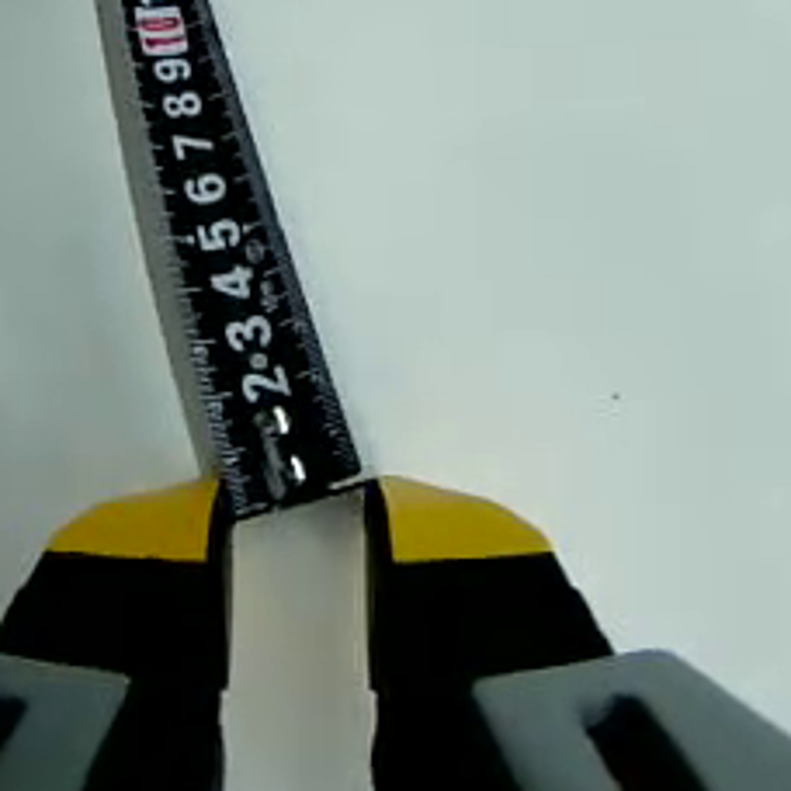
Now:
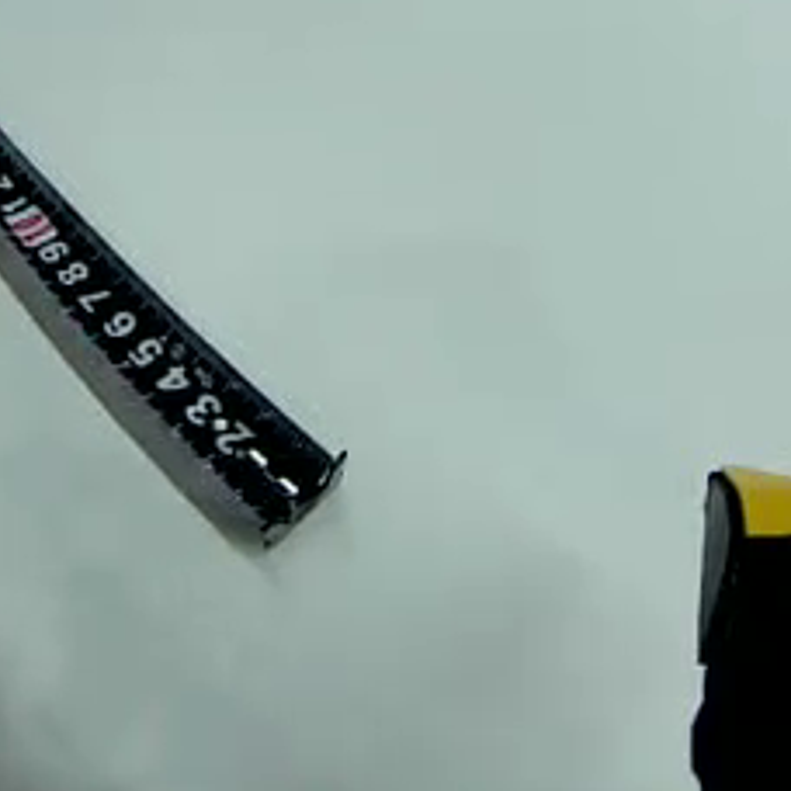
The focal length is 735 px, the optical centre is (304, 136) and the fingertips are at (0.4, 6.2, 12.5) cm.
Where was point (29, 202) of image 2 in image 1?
[172, 1]
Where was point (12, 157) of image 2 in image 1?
out of view
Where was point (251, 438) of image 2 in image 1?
[283, 394]
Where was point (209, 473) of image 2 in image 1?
[215, 413]
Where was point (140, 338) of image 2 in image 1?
[220, 215]
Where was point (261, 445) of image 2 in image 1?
[290, 408]
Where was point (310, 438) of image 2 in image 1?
[346, 429]
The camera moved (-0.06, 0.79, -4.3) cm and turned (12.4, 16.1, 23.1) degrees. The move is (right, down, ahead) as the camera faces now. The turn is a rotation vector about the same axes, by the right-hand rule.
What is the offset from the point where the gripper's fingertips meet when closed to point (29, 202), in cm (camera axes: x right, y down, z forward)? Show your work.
Match in image 1: (172, 1)
Lens distortion: too large to triangulate
Depth ≈ 19.5 cm
Right of the camera ≈ -7.7 cm
Down from the camera ≈ 1.9 cm
From the fingertips = (right, down, depth) - fingertips = (-7.7, 1.9, 19.5) - (0.4, 6.2, 12.5) = (-8.1, -4.3, 7.0) cm
Between the fingers? no
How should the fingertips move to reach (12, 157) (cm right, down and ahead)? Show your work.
Match in image 1: out of view, so can't triangulate
Depth ≈ 20.5 cm
Right of the camera ≈ -8.6 cm
Down from the camera ≈ 0.6 cm
From the fingertips = (right, down, depth) - fingertips = (-8.6, 0.6, 20.5) - (0.4, 6.2, 12.5) = (-9.0, -5.6, 8.0) cm
Between the fingers? no
